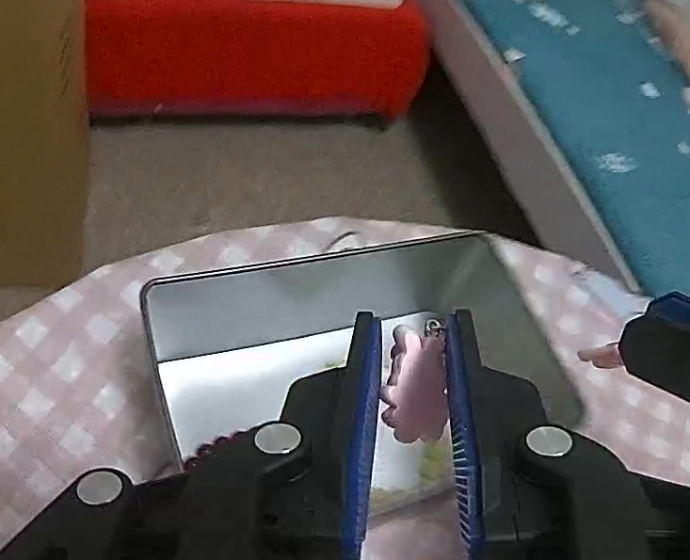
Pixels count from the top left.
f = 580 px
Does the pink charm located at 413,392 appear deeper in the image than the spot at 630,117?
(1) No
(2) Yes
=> 1
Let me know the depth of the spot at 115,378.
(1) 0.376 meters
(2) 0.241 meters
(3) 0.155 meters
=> 2
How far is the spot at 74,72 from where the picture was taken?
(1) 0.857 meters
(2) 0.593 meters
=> 1
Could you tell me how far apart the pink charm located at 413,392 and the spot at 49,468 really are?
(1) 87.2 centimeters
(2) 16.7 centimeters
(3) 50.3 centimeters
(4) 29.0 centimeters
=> 2
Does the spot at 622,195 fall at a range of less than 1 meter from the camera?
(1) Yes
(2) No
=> 1
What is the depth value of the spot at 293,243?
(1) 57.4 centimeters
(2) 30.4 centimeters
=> 2
